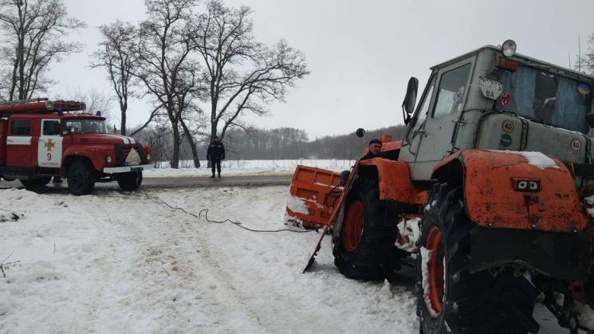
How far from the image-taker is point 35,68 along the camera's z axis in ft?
97.3

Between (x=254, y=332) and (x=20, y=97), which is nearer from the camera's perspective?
(x=254, y=332)

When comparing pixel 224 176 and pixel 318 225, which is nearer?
pixel 318 225

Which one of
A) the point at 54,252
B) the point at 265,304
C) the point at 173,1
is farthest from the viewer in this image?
the point at 173,1

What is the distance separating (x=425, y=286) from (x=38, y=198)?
961cm

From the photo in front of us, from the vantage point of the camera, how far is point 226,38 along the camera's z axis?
28.2 metres

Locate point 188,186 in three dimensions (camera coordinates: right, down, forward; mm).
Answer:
(-3591, 634, 13805)

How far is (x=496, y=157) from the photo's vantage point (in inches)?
113

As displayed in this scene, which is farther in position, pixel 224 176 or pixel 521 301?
pixel 224 176

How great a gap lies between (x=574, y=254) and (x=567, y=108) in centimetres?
217

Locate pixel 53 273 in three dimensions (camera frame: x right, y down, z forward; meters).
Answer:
(-2.70, 1.17, 4.61)

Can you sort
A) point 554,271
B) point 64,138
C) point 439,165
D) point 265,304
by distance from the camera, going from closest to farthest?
point 554,271 → point 439,165 → point 265,304 → point 64,138

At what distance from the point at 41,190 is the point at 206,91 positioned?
15.9 meters

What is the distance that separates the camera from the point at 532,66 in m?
4.02

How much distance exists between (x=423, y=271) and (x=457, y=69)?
2193mm

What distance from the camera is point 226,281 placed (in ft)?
16.7

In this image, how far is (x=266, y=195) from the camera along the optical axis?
1246cm

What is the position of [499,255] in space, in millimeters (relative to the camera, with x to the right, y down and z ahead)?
(1251, 546, 2574)

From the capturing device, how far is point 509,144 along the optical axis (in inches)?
143

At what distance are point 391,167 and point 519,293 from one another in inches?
91.5

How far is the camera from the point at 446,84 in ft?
15.0

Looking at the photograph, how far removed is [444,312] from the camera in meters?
2.83

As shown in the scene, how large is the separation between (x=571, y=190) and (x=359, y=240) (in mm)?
2824
